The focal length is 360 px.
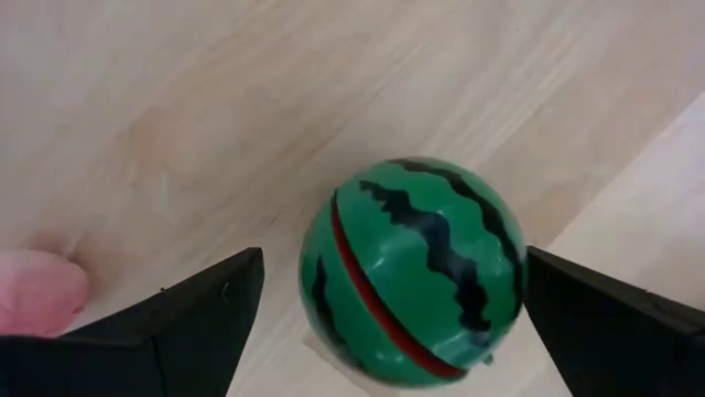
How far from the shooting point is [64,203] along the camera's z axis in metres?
0.11

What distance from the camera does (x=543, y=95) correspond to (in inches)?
5.27

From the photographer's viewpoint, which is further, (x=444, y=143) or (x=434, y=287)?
(x=444, y=143)

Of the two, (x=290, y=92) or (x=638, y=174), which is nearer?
(x=290, y=92)

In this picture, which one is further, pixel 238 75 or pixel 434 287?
pixel 238 75

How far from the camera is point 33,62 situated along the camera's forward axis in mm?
100

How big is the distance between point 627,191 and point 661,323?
111 millimetres

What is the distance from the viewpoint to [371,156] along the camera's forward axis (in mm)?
124

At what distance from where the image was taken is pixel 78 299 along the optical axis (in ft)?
0.36

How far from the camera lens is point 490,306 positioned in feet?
0.27

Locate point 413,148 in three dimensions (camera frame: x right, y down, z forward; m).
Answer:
(0.021, -0.018, 0.127)

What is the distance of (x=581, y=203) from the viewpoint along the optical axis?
145 mm

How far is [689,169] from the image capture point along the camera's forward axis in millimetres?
154

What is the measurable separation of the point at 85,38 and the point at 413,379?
5.05 inches

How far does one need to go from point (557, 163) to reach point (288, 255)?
0.11 metres

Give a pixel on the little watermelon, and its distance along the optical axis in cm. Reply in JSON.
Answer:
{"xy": [413, 270], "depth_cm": 8.0}

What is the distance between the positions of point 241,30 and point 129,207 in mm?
65

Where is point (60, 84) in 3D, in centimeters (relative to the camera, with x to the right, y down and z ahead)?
(-8.4, -3.3, 10.2)
